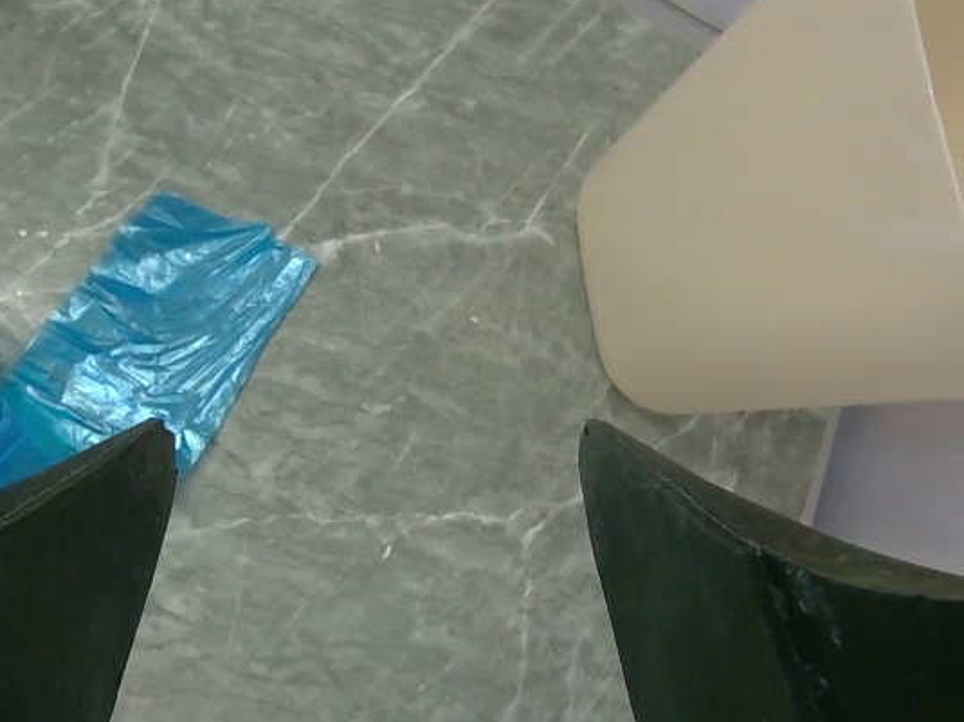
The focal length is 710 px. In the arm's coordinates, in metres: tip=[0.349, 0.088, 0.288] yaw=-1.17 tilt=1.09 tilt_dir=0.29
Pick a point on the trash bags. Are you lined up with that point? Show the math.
Trash bags: pixel (155, 323)
Spot straight below the gripper: (303, 469)
Offset right in the picture ≈ -0.089 m
Offset up in the picture ≈ 0.083 m
Picture right, in the arm's axes = (cos(yaw), sin(yaw)) = (cos(-1.17), sin(-1.17)) = (0.390, -0.921)
Picture up, in the arm's axes = (-sin(yaw), cos(yaw)) = (0.921, 0.390)
Move = offset right × picture right + offset up × picture up = -0.089 × (0.390, -0.921) + 0.083 × (0.921, 0.390) = (0.042, 0.114) m
Target = tip + move = (0.349, 0.088) + (0.042, 0.114) = (0.391, 0.202) m
Distance to move = √(0.042² + 0.114²) = 0.121 m
Lined up (within 0.02 m)? 0.121 ≥ 0.02, so no
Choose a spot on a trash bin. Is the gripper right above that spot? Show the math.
Trash bin: pixel (784, 224)
Spot straight below the gripper: (303, 469)
Offset right in the picture ≈ 0.176 m
Offset up in the picture ≈ 0.092 m
Picture right, in the arm's axes = (cos(yaw), sin(yaw)) = (cos(-1.17), sin(-1.17)) = (0.390, -0.921)
Picture up, in the arm's axes = (-sin(yaw), cos(yaw)) = (0.921, 0.390)
Move = offset right × picture right + offset up × picture up = 0.176 × (0.390, -0.921) + 0.092 × (0.921, 0.390) = (0.153, -0.126) m
Target = tip + move = (0.349, 0.088) + (0.153, -0.126) = (0.502, -0.038) m
Distance to move = √(0.153² + (-0.126)²) = 0.198 m
Lined up (within 0.02 m)? 0.198 ≥ 0.02, so no
